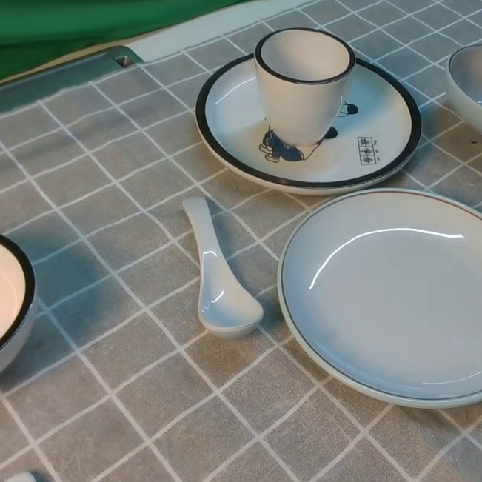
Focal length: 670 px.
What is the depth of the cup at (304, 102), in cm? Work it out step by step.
True span ≈ 9.3 cm
Opposite edges: (304, 28), (304, 146)
Span in the image = 146 − 28 = 118 px
Depth = focal length × true span ÷ span in the image = 670 × 9.3 ÷ 118 = 52.8 cm
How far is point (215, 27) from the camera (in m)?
0.68
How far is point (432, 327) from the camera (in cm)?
44.5
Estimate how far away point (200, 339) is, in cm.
42.7
